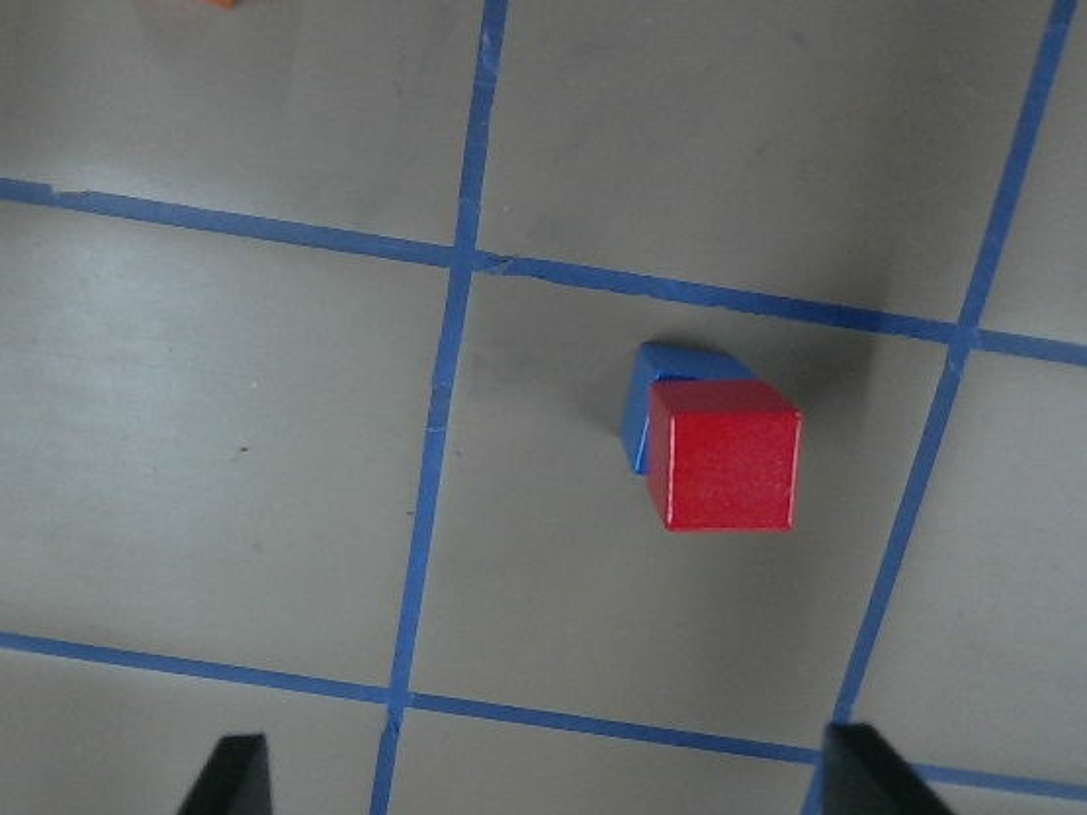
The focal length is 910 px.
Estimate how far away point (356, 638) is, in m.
0.483
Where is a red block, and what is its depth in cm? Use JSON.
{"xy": [724, 436], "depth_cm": 34.2}
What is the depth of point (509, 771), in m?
0.506
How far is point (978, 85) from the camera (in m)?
0.392
